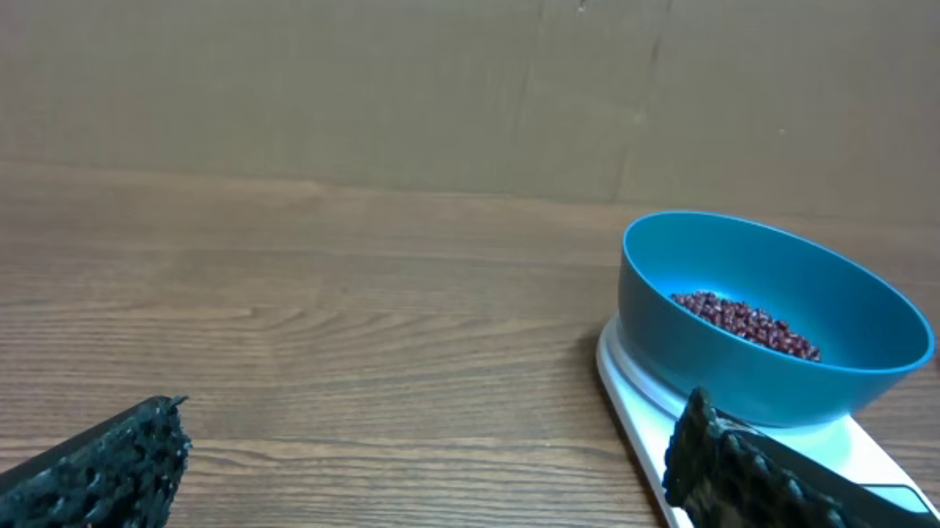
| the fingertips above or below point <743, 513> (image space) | above |
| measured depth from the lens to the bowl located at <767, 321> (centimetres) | 34.7 |
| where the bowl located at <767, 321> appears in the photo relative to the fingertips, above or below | above |
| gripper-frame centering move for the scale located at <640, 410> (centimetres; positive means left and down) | (-12.4, 15.5) |
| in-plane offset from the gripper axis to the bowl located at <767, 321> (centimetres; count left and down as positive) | (-22.5, 12.8) |
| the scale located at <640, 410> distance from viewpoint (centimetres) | 31.1 |
